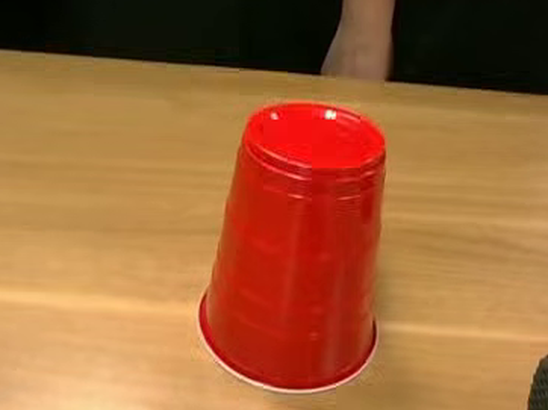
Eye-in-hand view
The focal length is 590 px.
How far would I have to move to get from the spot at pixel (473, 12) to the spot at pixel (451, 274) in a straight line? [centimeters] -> 36.8 centimetres
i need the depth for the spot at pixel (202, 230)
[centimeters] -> 37.7 centimetres
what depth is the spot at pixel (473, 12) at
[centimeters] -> 62.4 centimetres
